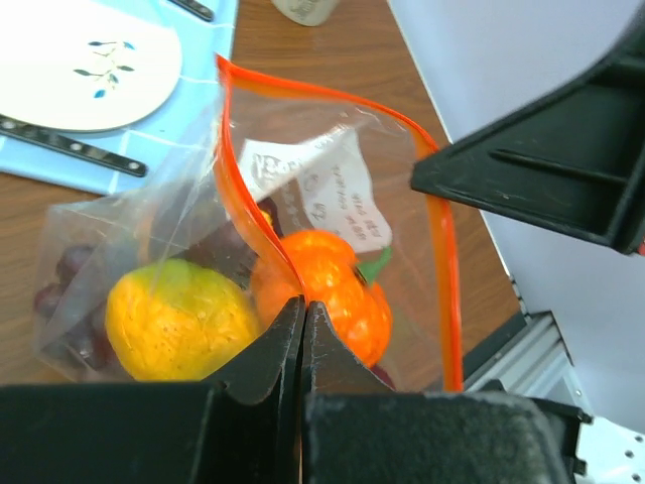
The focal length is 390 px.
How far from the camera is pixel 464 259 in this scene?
1.916 feet

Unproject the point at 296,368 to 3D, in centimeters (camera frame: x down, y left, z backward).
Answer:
(2.7, 0.7, -8.7)

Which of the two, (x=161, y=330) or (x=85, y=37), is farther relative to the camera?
(x=85, y=37)

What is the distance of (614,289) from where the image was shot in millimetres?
577

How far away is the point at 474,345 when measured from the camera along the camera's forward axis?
1.798ft

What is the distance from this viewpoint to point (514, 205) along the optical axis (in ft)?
0.53

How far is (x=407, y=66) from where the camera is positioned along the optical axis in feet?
2.09

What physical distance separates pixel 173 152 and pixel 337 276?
0.27m

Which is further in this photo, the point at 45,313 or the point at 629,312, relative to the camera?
the point at 629,312

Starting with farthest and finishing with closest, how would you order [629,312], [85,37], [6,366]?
1. [629,312]
2. [85,37]
3. [6,366]

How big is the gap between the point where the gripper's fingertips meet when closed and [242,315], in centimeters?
4.0

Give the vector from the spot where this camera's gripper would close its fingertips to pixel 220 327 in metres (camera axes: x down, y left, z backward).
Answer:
(0.012, 0.040, -0.025)

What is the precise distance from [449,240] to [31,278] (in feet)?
1.01

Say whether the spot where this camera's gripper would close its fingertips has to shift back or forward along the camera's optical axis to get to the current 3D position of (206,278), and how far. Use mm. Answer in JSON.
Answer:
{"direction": "forward", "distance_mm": 33}

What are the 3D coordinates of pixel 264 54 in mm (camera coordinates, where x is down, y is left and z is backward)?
(-235, 80, -481)

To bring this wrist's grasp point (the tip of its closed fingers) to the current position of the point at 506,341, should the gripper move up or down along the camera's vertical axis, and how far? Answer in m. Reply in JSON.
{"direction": "down", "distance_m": 0.122}

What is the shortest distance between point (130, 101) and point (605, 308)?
2.261 ft

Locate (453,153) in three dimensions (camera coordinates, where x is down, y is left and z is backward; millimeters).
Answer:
(-39, -53, -168)

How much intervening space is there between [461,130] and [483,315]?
31.9 centimetres

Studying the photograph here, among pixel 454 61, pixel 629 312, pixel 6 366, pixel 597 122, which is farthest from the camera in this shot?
pixel 454 61

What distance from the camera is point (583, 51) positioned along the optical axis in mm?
523

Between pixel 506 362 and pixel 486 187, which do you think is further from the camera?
pixel 506 362

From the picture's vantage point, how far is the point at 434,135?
627mm

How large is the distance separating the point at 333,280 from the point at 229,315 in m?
0.05

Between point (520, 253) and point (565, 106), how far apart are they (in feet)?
1.88

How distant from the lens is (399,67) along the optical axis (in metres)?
0.62

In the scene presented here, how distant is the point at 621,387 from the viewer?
60.6cm
